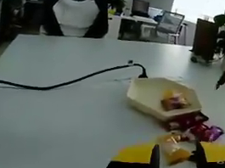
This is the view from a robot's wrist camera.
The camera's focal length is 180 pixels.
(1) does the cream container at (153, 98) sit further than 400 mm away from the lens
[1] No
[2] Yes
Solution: 2
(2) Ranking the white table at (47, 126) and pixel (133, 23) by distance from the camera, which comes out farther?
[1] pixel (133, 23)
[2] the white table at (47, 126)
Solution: 1
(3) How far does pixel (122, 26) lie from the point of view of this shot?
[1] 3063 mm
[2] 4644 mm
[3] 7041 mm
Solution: 1
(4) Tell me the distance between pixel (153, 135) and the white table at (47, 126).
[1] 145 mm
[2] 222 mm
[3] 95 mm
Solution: 2
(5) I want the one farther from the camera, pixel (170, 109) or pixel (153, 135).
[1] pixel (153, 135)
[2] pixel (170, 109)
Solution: 2
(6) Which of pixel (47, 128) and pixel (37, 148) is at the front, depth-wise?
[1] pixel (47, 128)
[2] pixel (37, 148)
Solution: 2
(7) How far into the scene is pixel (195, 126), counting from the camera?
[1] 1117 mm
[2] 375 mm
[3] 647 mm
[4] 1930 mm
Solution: 2
